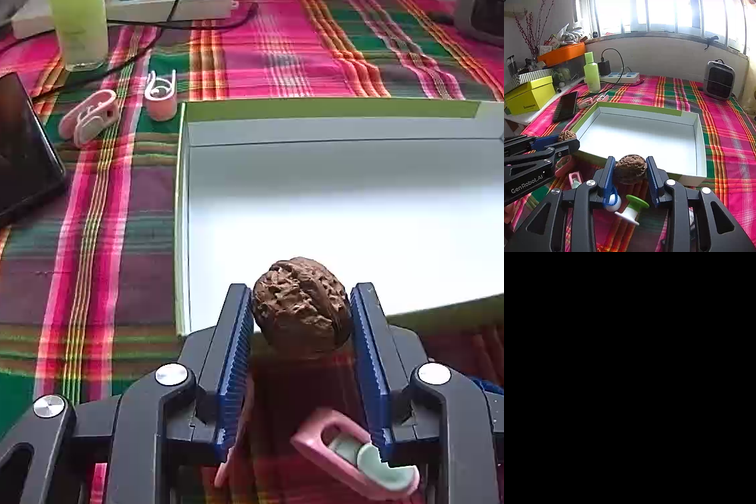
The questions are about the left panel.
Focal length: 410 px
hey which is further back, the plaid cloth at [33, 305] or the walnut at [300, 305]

My answer is the plaid cloth.

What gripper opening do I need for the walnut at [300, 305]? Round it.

Probably around 3 centimetres.

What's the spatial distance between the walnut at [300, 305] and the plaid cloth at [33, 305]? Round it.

Looks like 15 centimetres.

